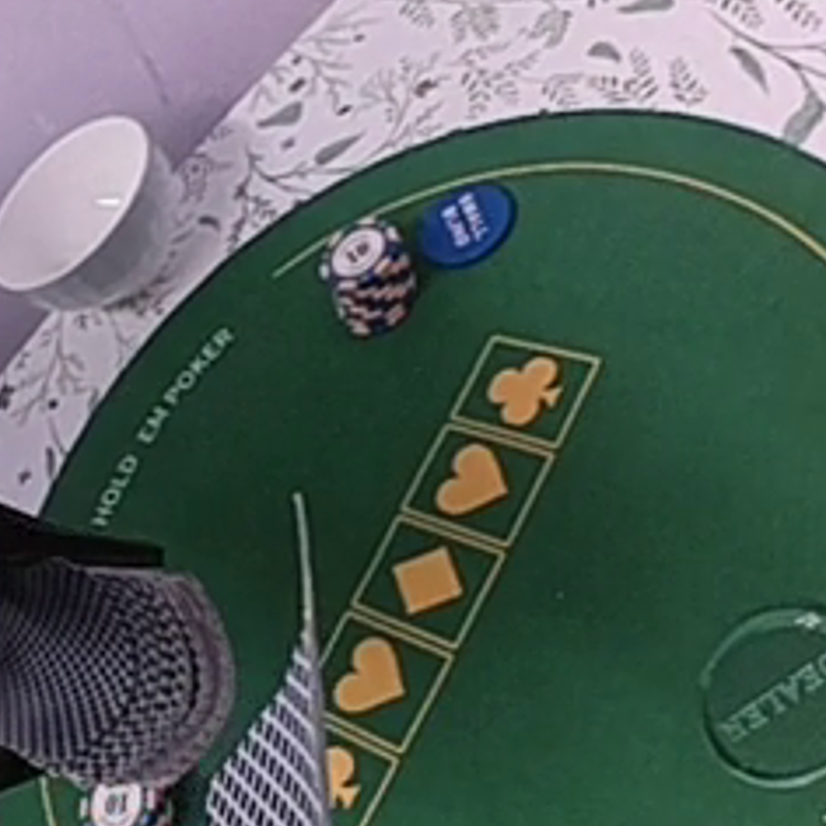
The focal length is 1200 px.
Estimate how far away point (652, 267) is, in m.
0.492
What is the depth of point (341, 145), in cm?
64.0
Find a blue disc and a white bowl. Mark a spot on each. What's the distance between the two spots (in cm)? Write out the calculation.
Blue disc: at (467, 225), depth: about 55.4 cm
White bowl: at (110, 162), depth: about 66.0 cm
Offset across the image: about 20.1 cm
Depth offset = 66.0 - 55.4 = 10.6 cm
Distance = sqrt(offset across the image^2 + depth offset^2) = sqrt(20.1^2 + 10.6^2) = 22.7 cm
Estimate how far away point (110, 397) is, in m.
0.636
